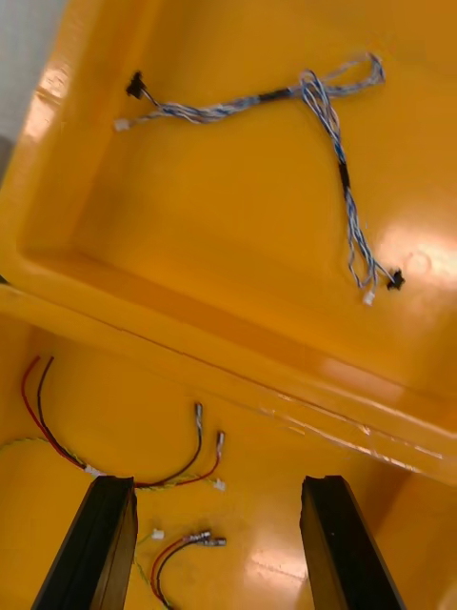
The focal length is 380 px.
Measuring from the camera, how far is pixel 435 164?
25.3 centimetres

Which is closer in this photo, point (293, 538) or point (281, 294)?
point (281, 294)

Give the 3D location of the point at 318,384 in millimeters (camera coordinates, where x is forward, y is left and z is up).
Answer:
(207, -54, -44)

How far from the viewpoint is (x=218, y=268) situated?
0.847ft

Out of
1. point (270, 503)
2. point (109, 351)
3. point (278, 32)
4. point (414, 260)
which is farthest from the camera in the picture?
point (270, 503)

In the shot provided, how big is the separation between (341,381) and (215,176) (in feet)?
0.499

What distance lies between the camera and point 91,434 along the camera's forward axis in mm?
270

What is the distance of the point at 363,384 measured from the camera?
9.41 inches

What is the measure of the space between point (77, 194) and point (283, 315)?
0.514ft

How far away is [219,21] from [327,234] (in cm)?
15.2

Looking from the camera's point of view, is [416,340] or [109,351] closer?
[109,351]

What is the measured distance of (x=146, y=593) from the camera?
29.2 centimetres

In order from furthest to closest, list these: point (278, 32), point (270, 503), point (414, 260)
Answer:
point (270, 503) → point (414, 260) → point (278, 32)

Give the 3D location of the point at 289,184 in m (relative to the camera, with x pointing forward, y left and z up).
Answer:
(0.251, -0.046, 0.080)

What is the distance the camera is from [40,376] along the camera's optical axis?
10.35 inches

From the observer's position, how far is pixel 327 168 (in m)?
0.250

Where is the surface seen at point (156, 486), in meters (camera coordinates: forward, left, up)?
(0.278, 0.047, -0.135)

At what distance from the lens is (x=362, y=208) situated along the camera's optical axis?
255 millimetres

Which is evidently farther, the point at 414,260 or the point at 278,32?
the point at 414,260

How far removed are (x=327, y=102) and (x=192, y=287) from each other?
14.8cm

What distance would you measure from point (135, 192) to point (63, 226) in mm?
52

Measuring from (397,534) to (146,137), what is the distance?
337 mm

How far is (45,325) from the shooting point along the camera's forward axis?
194mm
